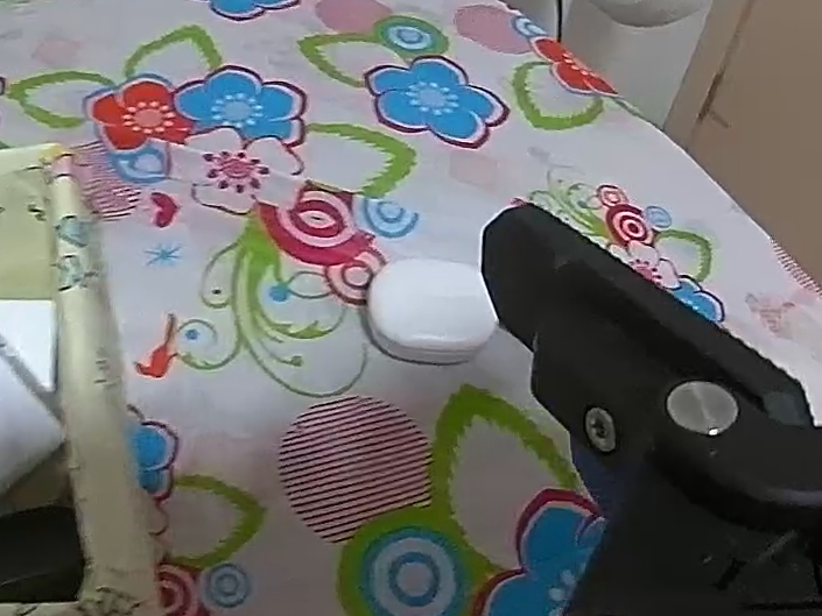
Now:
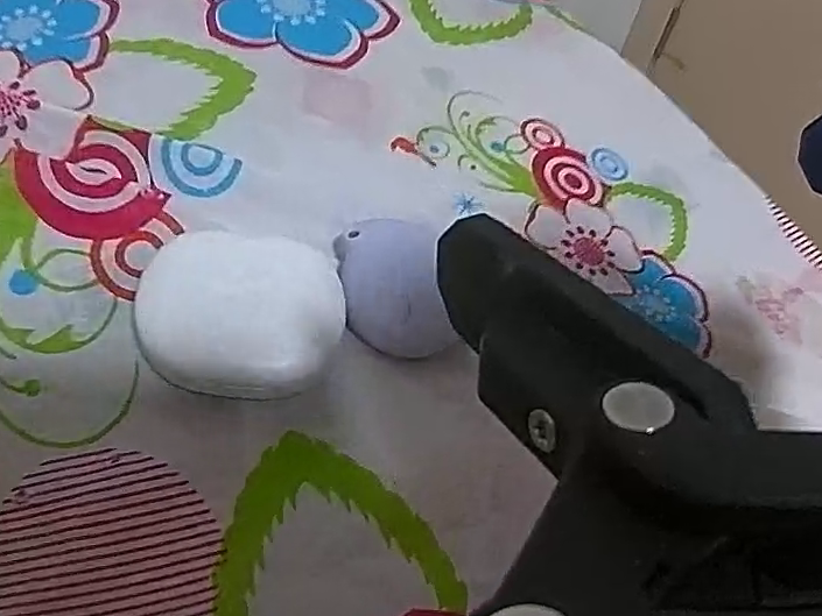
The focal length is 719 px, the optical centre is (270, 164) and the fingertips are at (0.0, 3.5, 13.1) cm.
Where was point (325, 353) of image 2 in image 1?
[487, 334]
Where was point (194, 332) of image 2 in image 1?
[405, 322]
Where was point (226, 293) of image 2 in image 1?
[423, 298]
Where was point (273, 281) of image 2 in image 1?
[452, 291]
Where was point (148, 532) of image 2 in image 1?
[383, 446]
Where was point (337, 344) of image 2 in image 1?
[493, 329]
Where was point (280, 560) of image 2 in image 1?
[465, 460]
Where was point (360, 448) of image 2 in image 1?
[508, 394]
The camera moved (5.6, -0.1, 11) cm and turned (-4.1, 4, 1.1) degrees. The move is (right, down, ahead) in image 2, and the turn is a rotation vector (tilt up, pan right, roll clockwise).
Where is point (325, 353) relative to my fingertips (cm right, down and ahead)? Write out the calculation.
Match in image 1: (487, 334)
Lens distortion: too large to triangulate
Estimated depth ≈ 17.7 cm
Right of the camera ≈ 1.4 cm
Down from the camera ≈ 4.8 cm
From the fingertips = (right, down, depth) − fingertips = (1.4, 4.8, 17.7) − (0.0, 3.5, 13.1) = (1.4, 1.3, 4.6) cm
Would the fingertips close on that exact spot? no
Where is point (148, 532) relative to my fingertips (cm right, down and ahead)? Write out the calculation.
Match in image 1: (383, 446)
Lens distortion: too large to triangulate
Estimated depth ≈ 15.5 cm
Right of the camera ≈ -2.9 cm
Down from the camera ≈ 8.9 cm
From the fingertips = (right, down, depth) − fingertips = (-2.9, 8.9, 15.5) − (0.0, 3.5, 13.1) = (-2.9, 5.4, 2.4) cm
Would the fingertips close on that exact spot? no
